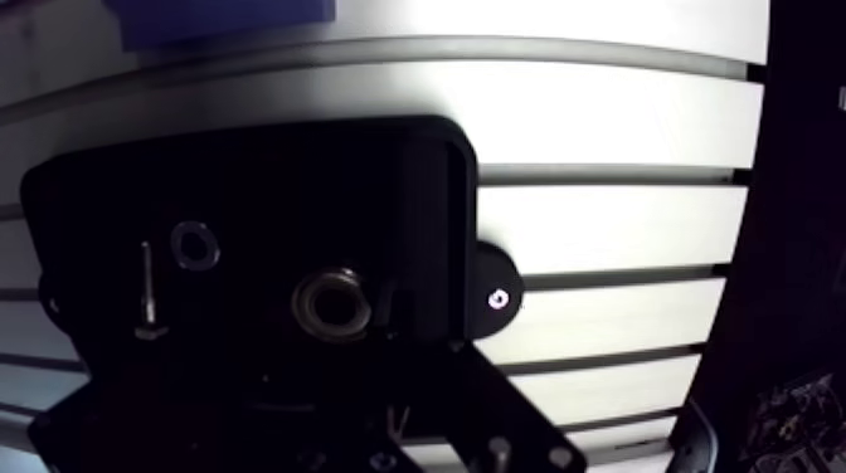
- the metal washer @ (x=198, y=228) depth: 7.2 inches
